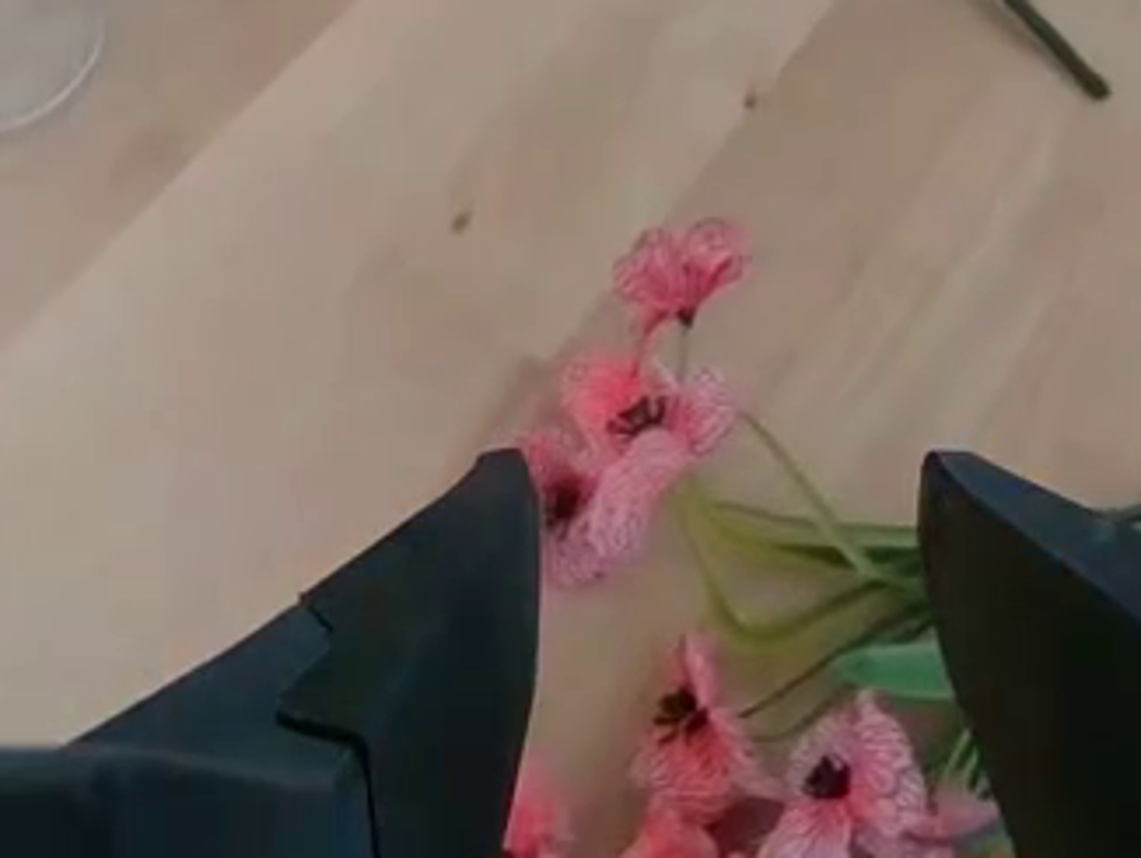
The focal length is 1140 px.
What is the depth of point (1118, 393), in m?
0.297
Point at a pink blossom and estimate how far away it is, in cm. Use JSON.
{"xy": [859, 782], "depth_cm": 18.7}
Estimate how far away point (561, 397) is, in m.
0.265
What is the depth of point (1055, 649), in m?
0.079
